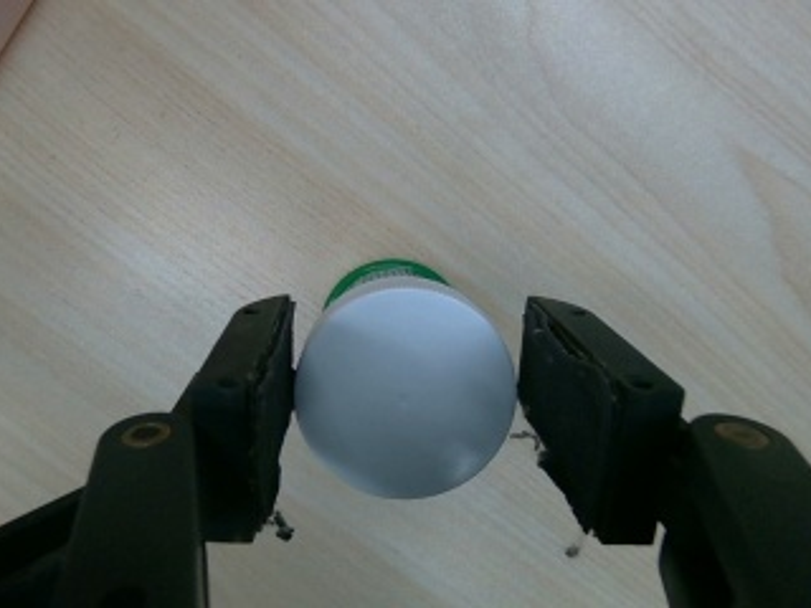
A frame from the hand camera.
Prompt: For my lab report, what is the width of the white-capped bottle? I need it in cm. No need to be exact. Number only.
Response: 3

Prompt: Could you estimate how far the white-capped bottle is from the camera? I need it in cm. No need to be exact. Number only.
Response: 8

